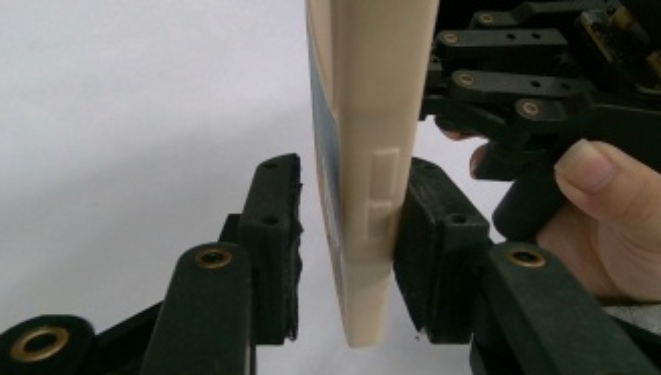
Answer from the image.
**Question:** i need the depth for the case near [375, 103]
a: 31.5 centimeters b: 11.7 centimeters c: 7.1 centimeters d: 19.2 centimeters
**Answer:** c

**Question:** i need the depth for the spot at pixel [313, 196]
a: 71.1 centimeters b: 46.1 centimeters c: 29.9 centimeters d: 19.4 centimeters
**Answer:** c

**Question:** i need the depth for the spot at pixel [577, 77]
a: 71.5 centimeters b: 16.3 centimeters c: 34.1 centimeters d: 149.7 centimeters
**Answer:** b

**Question:** i need the depth for the spot at pixel [254, 220]
a: 8.3 centimeters b: 3.3 centimeters c: 5.2 centimeters d: 13.2 centimeters
**Answer:** a

**Question:** i need the depth for the spot at pixel [625, 285]
a: 8.1 centimeters b: 28.9 centimeters c: 18.9 centimeters d: 12.4 centimeters
**Answer:** c

**Question:** i need the depth for the spot at pixel [406, 97]
a: 7.1 centimeters b: 13.7 centimeters c: 3.7 centimeters
**Answer:** a

**Question:** Find the depth of the spot at pixel [140, 218].
a: 22.2 centimeters b: 11.9 centimeters
**Answer:** a

**Question:** How far is the spot at pixel [254, 220] from the spot at pixel [140, 218]?
a: 48.7 centimeters b: 33.8 centimeters c: 16.2 centimeters d: 23.4 centimeters
**Answer:** c

